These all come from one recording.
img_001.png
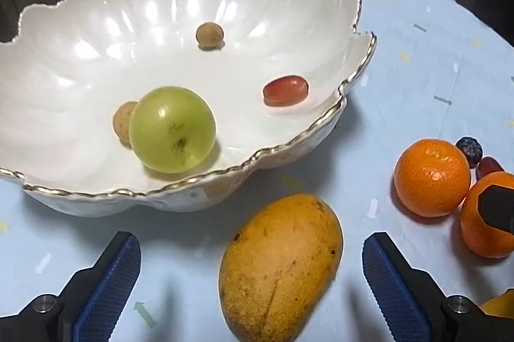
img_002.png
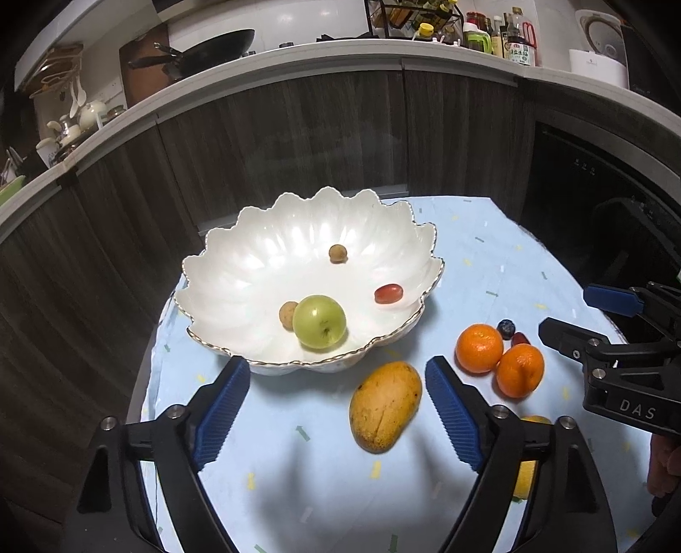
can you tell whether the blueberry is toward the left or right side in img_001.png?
Right

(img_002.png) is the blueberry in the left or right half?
Right

